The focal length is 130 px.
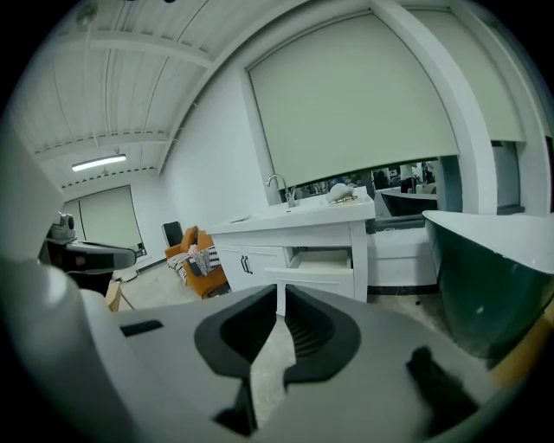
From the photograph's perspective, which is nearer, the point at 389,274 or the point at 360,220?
the point at 360,220

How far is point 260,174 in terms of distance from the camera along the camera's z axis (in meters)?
1.15

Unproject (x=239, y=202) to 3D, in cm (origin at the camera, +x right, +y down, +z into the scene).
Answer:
(-43.8, -20.7, 140.6)

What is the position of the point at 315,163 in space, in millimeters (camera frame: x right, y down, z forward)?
(311, -490, 1035)

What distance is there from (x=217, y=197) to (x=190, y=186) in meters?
0.99

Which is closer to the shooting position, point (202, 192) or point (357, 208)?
point (357, 208)

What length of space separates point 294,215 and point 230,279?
0.85m

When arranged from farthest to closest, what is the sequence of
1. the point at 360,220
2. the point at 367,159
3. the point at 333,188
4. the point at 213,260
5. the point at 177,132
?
the point at 177,132 → the point at 213,260 → the point at 367,159 → the point at 333,188 → the point at 360,220

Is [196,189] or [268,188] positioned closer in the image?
[268,188]

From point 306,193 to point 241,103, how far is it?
117.0 centimetres

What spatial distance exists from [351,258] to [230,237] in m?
0.69

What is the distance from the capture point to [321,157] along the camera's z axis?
0.99m

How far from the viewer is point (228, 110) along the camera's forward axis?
3.839 ft

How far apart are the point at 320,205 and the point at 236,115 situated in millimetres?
1303

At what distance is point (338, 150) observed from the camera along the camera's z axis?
2.982 feet

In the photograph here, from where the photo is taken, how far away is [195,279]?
108.1 centimetres

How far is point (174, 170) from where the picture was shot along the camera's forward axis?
2465 mm

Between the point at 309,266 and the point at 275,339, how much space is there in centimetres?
66.5

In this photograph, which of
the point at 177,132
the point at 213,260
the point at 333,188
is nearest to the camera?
the point at 333,188

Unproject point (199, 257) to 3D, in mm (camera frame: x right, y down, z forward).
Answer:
(-770, 348, 1133)

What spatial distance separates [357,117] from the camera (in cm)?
75.0

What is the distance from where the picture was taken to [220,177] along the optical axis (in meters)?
1.50

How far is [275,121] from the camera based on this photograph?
111.0cm
